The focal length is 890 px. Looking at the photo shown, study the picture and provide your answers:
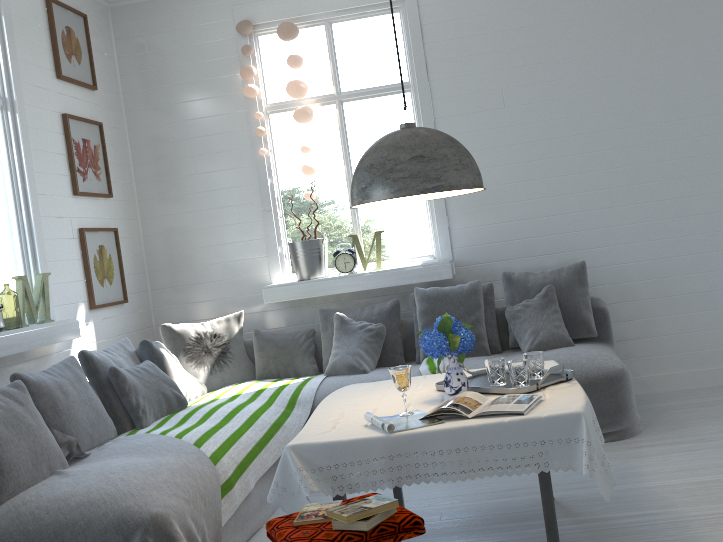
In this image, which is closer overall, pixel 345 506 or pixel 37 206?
pixel 345 506

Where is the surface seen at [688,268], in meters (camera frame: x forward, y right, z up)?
(6.68, 2.51, 0.02)

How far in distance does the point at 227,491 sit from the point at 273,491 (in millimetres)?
1053

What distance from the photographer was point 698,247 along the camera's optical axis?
6655mm

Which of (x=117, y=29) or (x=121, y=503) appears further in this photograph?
(x=117, y=29)

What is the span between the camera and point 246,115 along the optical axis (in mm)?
7208

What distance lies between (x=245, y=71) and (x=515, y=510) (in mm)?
4198

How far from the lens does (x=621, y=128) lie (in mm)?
6712

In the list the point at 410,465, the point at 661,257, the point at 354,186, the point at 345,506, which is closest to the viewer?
the point at 345,506

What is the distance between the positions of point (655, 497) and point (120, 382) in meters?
3.07

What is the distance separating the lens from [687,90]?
260 inches

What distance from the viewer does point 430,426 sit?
3301mm

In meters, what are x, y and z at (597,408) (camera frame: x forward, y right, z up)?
(5.48, 1.48, -0.86)

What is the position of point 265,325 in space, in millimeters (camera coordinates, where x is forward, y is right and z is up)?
(7266, -775, -441)

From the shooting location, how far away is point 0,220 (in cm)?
557

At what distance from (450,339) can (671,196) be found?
3.63 meters

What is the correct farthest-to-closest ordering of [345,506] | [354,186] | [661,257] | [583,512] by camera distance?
[661,257] → [583,512] → [354,186] → [345,506]

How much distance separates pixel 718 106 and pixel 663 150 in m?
0.52

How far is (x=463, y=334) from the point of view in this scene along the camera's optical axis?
379cm

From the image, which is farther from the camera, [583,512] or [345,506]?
[583,512]

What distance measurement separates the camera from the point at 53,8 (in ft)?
21.0

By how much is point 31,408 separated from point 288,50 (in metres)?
3.84

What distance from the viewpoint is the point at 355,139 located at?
23.4 ft
